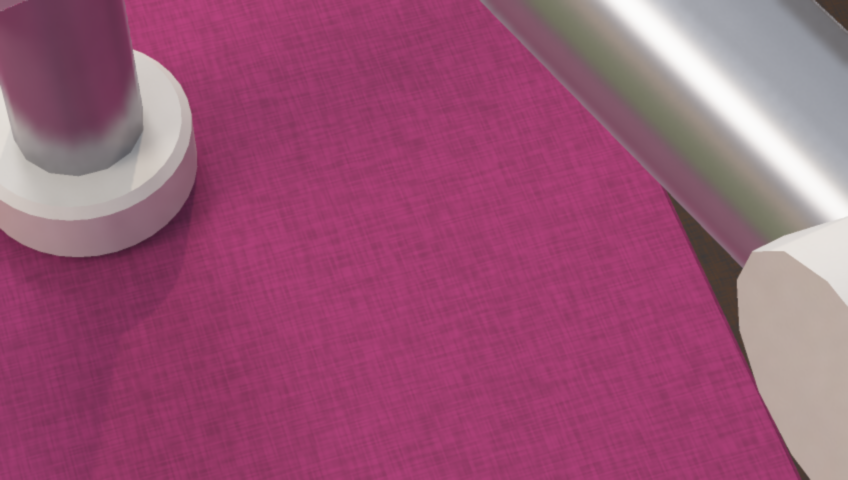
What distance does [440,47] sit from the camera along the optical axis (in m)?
1.103

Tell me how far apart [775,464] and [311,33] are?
0.296 metres

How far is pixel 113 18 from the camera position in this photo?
963mm

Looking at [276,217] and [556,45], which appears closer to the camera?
[556,45]

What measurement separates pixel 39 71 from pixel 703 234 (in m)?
1.152

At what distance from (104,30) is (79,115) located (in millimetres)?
46

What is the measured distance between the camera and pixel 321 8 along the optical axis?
3.666 feet

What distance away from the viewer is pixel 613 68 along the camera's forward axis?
56.3 cm

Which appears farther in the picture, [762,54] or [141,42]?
[141,42]

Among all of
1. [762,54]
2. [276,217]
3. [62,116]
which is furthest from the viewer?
[276,217]

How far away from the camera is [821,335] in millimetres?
523

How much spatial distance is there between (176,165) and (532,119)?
6.39 inches

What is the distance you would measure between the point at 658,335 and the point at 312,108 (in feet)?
0.624

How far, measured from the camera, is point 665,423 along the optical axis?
99.0 cm

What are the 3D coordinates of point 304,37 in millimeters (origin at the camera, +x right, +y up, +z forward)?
(-54, 92, 1108)

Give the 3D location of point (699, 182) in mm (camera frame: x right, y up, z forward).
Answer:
(63, 13, 555)

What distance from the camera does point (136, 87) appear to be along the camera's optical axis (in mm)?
1014

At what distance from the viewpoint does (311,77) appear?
3.590ft

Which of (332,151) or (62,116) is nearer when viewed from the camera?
(62,116)

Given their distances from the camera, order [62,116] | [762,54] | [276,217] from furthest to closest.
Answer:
[276,217], [62,116], [762,54]

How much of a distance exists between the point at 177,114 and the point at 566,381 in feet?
0.661

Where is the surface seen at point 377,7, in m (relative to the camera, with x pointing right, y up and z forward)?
(-0.021, 0.106, 1.117)

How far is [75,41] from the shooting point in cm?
95.3
